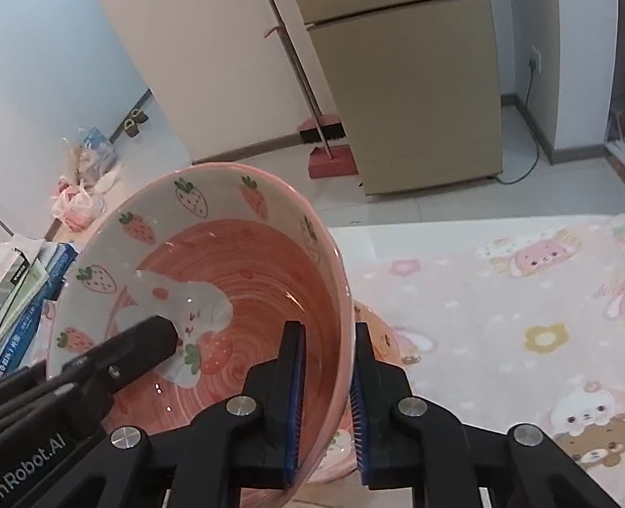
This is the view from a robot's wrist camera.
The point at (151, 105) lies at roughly 3.064m from the camera.
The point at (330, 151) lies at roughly 1.499m from the camera.
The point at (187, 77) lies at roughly 1.528m from the camera.
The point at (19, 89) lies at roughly 1.825m from the camera.
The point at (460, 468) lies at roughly 0.059m from the camera.
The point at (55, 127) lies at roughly 2.175m from the camera.
